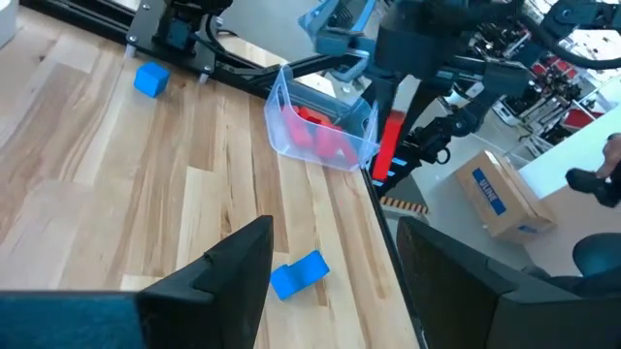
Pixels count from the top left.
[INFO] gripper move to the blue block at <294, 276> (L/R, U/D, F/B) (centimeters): 3.1 left / 16.4 down / 18.9 forward
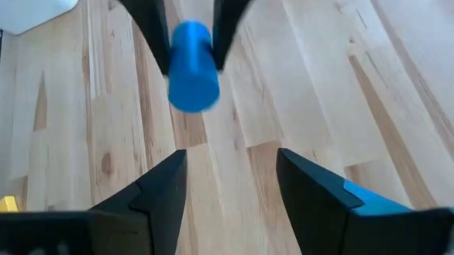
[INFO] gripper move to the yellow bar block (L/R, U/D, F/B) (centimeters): 32.4 left / 20.5 down / 21.1 forward
